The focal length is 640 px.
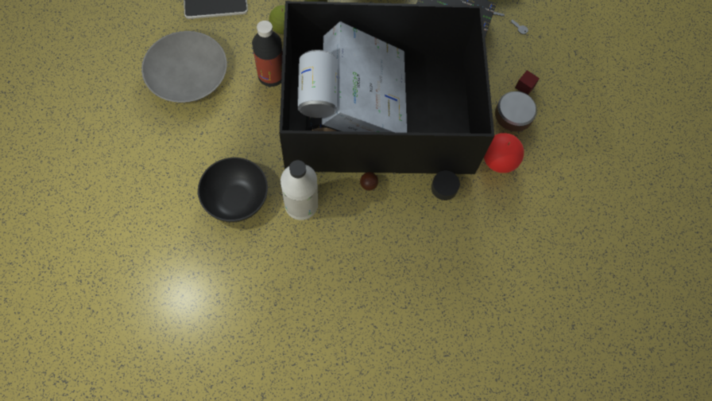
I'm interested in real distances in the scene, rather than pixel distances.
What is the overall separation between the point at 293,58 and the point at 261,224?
399 mm

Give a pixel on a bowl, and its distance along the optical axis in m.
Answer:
(183, 66), 1.409 m

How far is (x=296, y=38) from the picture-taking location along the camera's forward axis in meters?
1.389

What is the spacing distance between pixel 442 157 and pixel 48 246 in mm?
794

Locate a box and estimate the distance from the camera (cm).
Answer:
[366, 83], 128.7 cm

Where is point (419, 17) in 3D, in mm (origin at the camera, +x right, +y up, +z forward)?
(133, 381, 1323)

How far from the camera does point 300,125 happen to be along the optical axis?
1366 millimetres

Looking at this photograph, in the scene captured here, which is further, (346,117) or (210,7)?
(210,7)

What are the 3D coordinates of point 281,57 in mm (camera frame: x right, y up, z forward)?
(-156, 299, 1335)

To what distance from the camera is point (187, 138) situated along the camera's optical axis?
1347mm

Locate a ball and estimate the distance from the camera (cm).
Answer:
(369, 181), 128.6 cm

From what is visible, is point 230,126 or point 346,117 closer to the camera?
point 346,117

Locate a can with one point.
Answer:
[516, 111]

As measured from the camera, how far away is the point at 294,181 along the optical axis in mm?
1155

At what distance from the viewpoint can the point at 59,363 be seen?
1164mm

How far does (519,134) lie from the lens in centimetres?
138.3

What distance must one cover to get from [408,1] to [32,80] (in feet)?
2.830

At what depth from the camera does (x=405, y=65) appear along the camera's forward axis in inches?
56.47

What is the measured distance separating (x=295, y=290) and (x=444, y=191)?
0.360 metres

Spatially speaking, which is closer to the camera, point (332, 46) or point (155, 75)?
point (332, 46)

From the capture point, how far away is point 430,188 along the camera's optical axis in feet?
4.350
